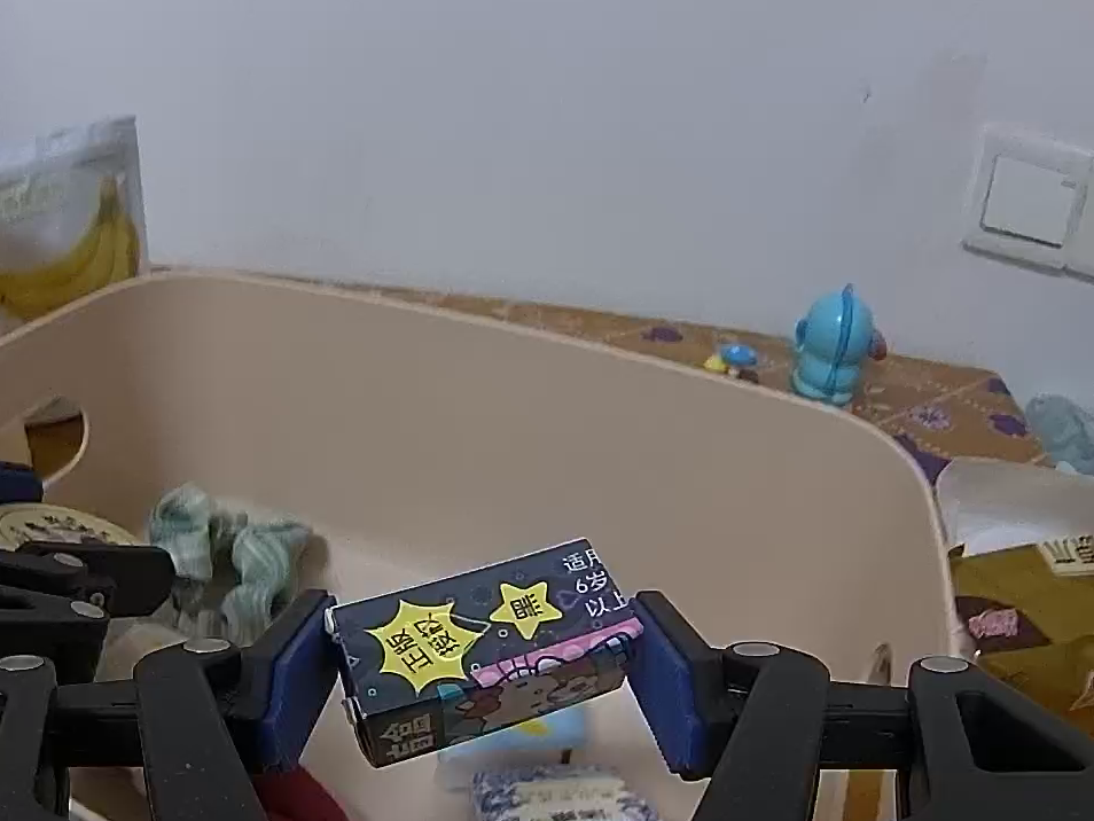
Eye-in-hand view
(1) How wide is the small dark box where the fingers would close on it? In inches, please.
Solution: 1.0 inches
(2) I want to know how far the gold bag is from the camera. In inches, please.
Solution: 9.4 inches
(3) I want to know how far the basket near x=493, y=389 is from the gold bag near x=1078, y=618. In inches, please.
Solution: 8.8 inches
